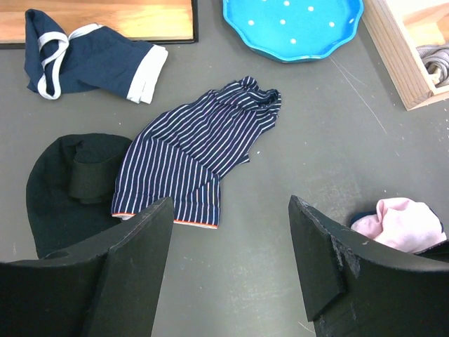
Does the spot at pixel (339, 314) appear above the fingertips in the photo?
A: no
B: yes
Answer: A
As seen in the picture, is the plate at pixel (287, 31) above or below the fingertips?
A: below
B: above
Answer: B
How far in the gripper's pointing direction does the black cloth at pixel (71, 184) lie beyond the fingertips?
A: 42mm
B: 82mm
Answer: B
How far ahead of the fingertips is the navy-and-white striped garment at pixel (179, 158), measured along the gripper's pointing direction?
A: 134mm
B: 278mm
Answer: A
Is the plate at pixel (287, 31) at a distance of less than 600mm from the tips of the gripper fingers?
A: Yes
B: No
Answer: A
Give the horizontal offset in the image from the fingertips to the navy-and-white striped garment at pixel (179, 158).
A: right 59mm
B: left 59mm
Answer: B
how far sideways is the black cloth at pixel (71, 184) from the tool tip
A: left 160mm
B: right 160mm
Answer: A
